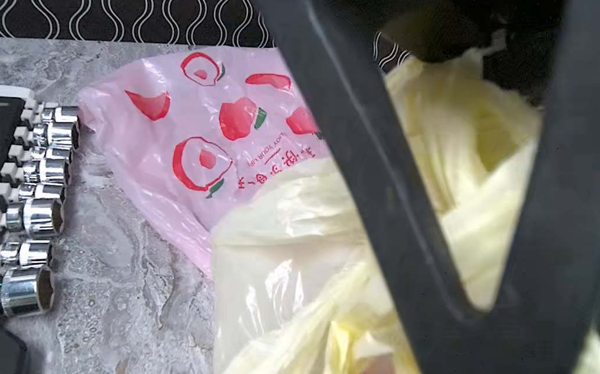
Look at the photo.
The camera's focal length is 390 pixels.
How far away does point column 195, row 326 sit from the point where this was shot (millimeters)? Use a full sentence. The distance from the camera to point column 195, row 326 is 315 mm.
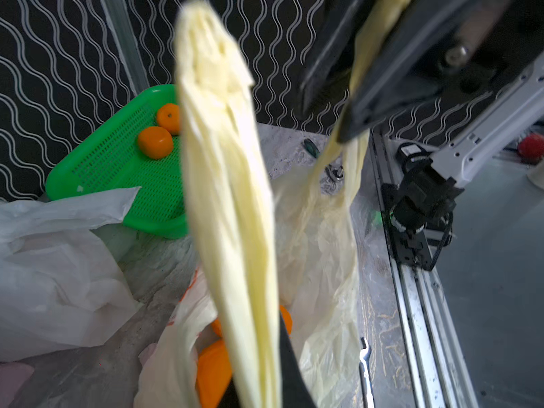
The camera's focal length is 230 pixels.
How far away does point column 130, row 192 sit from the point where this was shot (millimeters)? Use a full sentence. The distance from the camera to point column 130, row 192 is 270 mm.
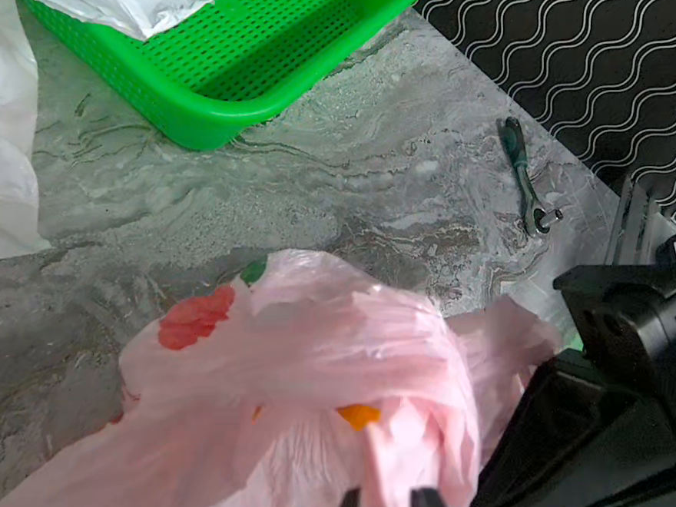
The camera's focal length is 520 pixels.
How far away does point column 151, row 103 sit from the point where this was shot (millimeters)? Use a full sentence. The distance from the camera to point column 151, row 103 is 404 mm.
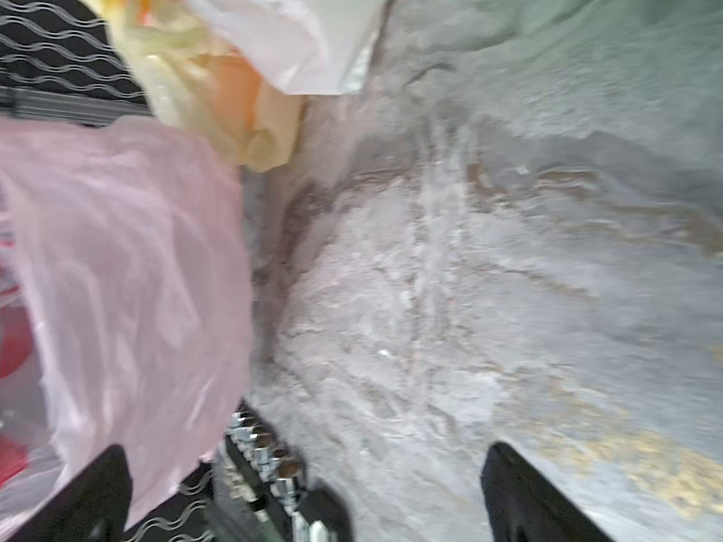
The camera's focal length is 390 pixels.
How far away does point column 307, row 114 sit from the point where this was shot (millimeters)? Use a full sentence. The distance from the camera to point column 307, row 114 is 381 mm.
